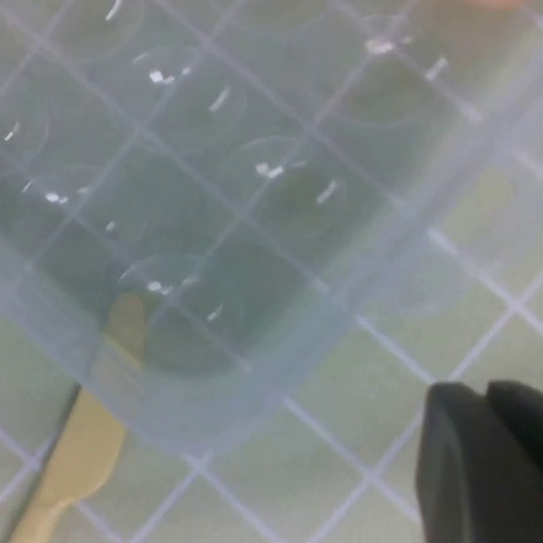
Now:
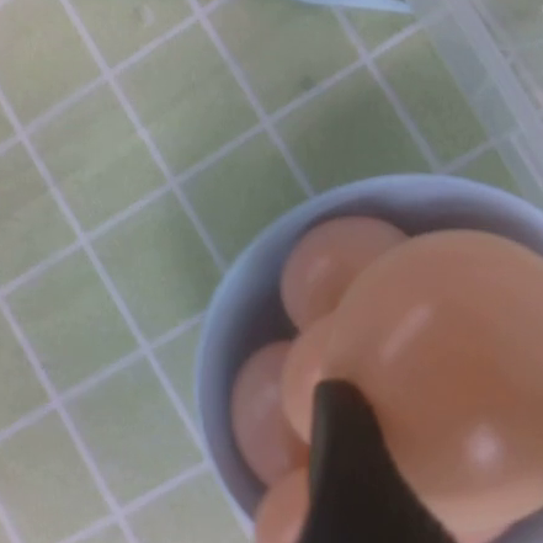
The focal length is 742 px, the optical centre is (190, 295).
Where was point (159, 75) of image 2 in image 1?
out of view
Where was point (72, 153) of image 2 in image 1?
out of view
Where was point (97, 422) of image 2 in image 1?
out of view
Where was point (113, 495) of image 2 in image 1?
out of view
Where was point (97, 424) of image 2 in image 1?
out of view
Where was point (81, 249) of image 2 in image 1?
out of view
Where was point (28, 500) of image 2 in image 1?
out of view
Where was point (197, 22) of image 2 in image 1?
out of view
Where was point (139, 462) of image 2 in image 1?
out of view
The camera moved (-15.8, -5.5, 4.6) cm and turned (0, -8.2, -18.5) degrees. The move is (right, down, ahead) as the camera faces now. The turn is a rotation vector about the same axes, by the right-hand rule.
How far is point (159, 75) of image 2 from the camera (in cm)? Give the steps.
Same point in image 1: out of view, so can't triangulate
Depth ≈ 29.0 cm
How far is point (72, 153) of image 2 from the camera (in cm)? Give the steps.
Same point in image 1: out of view, so can't triangulate
Depth ≈ 29.5 cm
